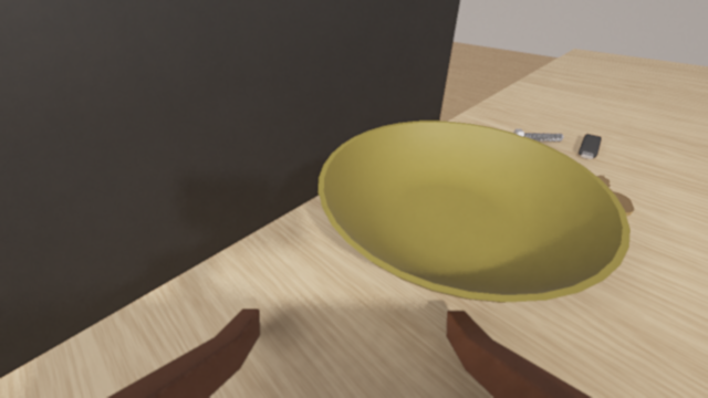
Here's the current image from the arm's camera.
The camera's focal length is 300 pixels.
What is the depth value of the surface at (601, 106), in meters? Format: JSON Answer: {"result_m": 0.35}
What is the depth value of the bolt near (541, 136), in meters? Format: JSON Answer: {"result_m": 0.27}
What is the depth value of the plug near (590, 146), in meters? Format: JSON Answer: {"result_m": 0.26}
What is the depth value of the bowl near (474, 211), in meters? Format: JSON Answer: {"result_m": 0.20}
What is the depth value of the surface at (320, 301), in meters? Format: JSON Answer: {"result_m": 0.15}
